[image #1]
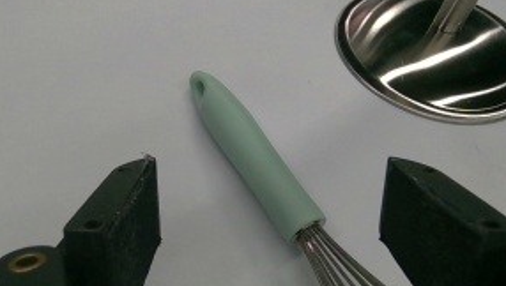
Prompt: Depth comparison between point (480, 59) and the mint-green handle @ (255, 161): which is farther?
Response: Point (480, 59), I'd say.

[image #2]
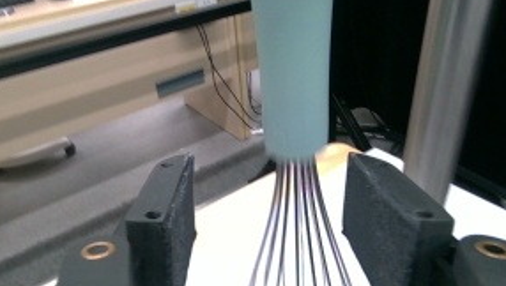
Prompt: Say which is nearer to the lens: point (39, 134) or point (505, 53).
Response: That would be point (505, 53).

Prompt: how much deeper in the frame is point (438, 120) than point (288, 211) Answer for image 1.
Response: Roughly 7.4cm farther from the camera.

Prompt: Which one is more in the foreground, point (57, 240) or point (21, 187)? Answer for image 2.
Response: Point (57, 240) is closest.

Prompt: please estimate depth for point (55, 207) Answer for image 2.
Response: Its depth is about 156.9cm.

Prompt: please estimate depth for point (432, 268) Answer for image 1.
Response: 8.2cm.

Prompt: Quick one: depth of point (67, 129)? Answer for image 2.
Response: Around 137.8cm.

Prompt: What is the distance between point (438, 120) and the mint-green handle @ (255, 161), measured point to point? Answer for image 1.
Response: ~13.4cm

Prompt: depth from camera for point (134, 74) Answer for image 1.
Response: Looks like 26.0cm.

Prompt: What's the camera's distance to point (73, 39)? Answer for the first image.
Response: Looks like 27.6cm.

